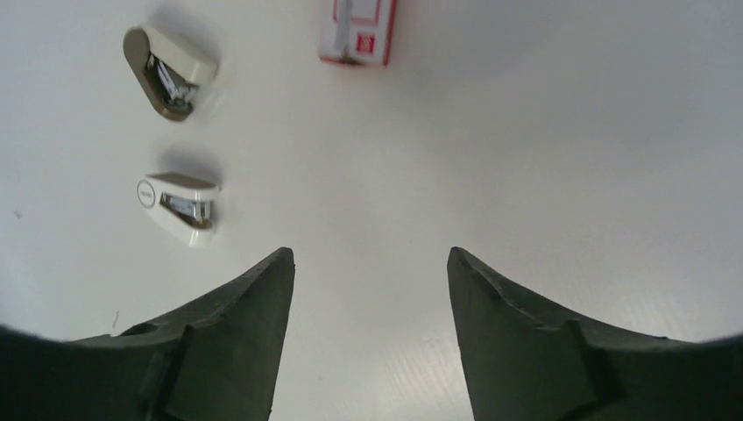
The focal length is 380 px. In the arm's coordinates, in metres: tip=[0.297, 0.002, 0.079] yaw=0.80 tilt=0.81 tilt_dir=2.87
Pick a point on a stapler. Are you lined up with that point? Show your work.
Stapler: pixel (176, 196)
Spot straight below the gripper: (427, 218)
Gap right in the image ≈ -0.180 m
Gap up in the image ≈ 0.003 m
Image right, in the arm's axes = (cos(yaw), sin(yaw)) = (cos(0.80), sin(0.80)) = (0.697, 0.717)
Image up, in the arm's axes = (-sin(yaw), cos(yaw)) = (-0.717, 0.697)
Move = gap right · image right + gap up · image up = -0.180 · (0.697, 0.717) + 0.003 · (-0.717, 0.697) = (-0.128, -0.127) m
Goal = tip + move = (0.297, 0.002) + (-0.128, -0.127) = (0.169, -0.125) m
Distance to move = √((-0.128)² + (-0.127)²) = 0.180 m
Lined up (within 0.02 m)? 0.180 ≥ 0.02, so no
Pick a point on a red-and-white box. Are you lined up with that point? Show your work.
Red-and-white box: pixel (359, 21)
Spot straight below the gripper: (427, 218)
Gap right in the image ≈ -0.037 m
Gap up in the image ≈ 0.105 m
Image right, in the arm's axes = (cos(yaw), sin(yaw)) = (cos(0.80), sin(0.80)) = (0.697, 0.717)
Image up, in the arm's axes = (-sin(yaw), cos(yaw)) = (-0.717, 0.697)
Move = gap right · image right + gap up · image up = -0.037 · (0.697, 0.717) + 0.105 · (-0.717, 0.697) = (-0.101, 0.047) m
Goal = tip + move = (0.297, 0.002) + (-0.101, 0.047) = (0.196, 0.049) m
Distance to move = √((-0.101)² + 0.047²) = 0.111 m
Lined up (within 0.02 m)? 0.111 ≥ 0.02, so no
